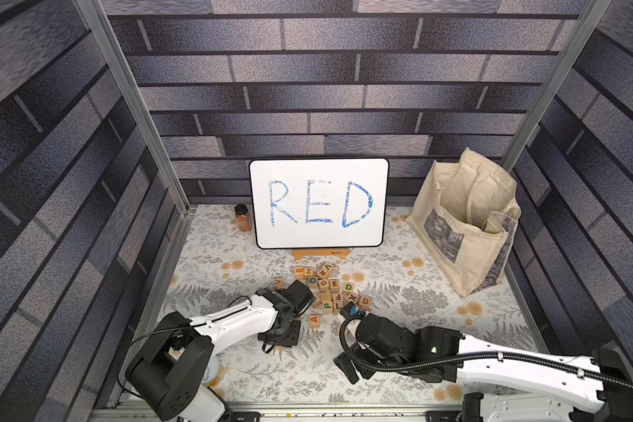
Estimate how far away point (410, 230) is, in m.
1.166
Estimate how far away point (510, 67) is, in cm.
88.2
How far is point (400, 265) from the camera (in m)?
1.060
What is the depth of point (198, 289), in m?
1.004
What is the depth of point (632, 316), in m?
0.674
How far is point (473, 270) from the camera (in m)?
0.934
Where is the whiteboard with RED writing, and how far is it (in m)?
(297, 203), 0.979 m
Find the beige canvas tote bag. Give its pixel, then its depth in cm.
(465, 211), 105.5 cm
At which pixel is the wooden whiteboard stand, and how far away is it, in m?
(297, 253), 1.043 m
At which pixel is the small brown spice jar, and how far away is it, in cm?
(243, 218), 110.3 cm
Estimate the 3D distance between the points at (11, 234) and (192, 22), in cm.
62.5
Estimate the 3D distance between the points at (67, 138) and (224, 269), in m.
0.546
